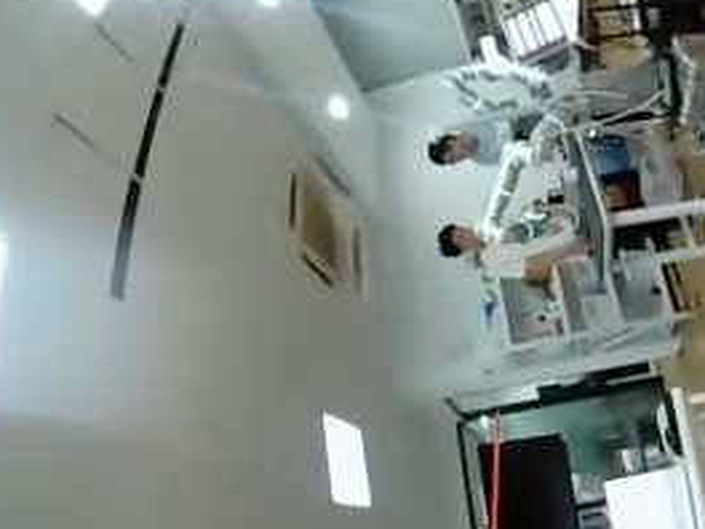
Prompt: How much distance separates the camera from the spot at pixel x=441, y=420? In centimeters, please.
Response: About 564.2 cm.

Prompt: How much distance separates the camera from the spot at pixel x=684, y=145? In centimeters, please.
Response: About 309.3 cm.

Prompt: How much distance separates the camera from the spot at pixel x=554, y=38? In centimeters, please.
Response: About 196.8 cm.

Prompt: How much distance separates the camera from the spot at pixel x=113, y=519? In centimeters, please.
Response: About 173.7 cm.

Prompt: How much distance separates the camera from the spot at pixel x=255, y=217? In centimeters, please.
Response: About 342.8 cm.

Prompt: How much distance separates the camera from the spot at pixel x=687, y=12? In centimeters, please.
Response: About 189.5 cm.

